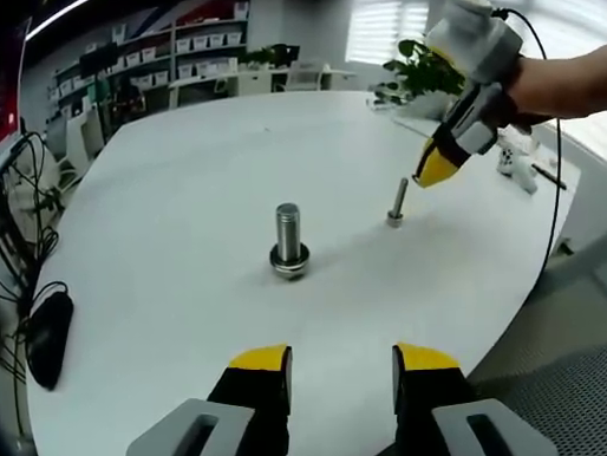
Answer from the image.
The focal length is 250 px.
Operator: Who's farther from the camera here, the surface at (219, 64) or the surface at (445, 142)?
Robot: the surface at (219, 64)
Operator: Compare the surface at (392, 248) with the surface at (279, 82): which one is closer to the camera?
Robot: the surface at (392, 248)
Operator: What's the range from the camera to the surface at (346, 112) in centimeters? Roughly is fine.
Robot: 75 centimeters
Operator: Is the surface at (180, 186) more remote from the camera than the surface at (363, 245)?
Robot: yes
